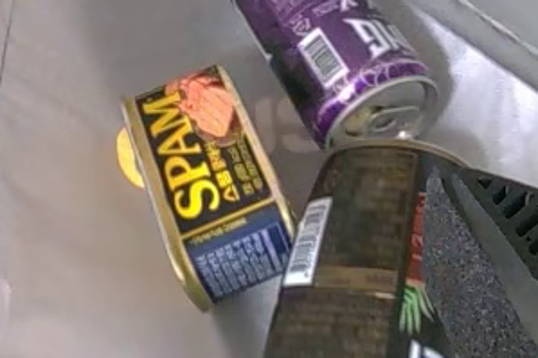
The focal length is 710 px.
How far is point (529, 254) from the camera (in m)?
0.089
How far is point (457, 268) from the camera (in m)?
0.100
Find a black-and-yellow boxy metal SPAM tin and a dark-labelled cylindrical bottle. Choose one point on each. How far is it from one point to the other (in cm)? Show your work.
Black-and-yellow boxy metal SPAM tin: pixel (204, 184), depth ≈ 28.1 cm
Dark-labelled cylindrical bottle: pixel (348, 346), depth ≈ 22.2 cm
Gap across the image ≈ 6.7 cm
Depth gap = 28.1 − 22.2 = 5.9 cm
Distance = √(gap across the image² + depth gap²) = √(6.7² + 5.9²) = 8.9 cm
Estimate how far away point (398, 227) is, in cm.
23.8
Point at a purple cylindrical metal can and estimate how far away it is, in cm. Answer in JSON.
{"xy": [315, 15], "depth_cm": 30.1}
